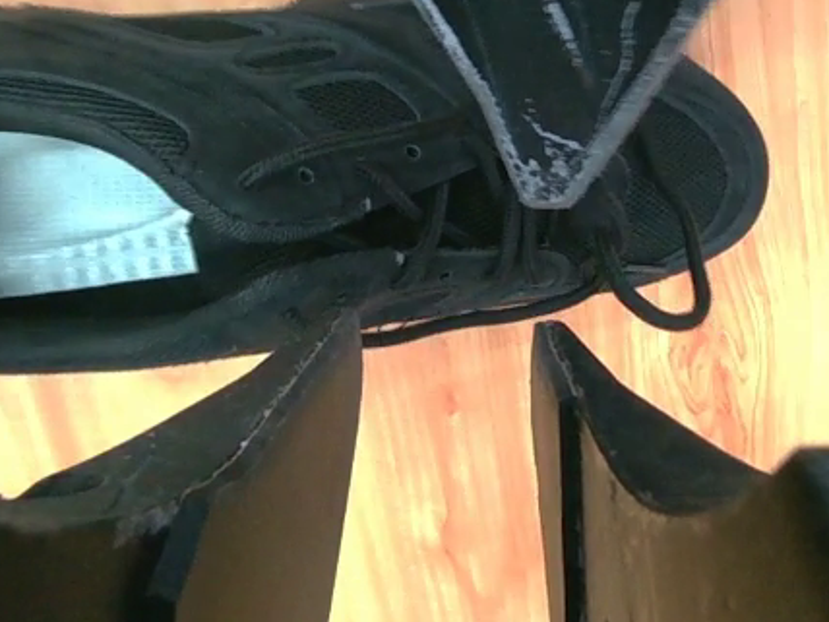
* **the shoe seen at (70, 190) depth along approach from the jaw tips:** 69 millimetres
* **the pale insole seen at (14, 214) offset left or right of the fingertips:** 117 millimetres to the left
* **the shoe seen at (70, 190) left-right relation to gripper:** left
* **the pale insole seen at (14, 214) approach-axis distance ahead of gripper:** 62 millimetres
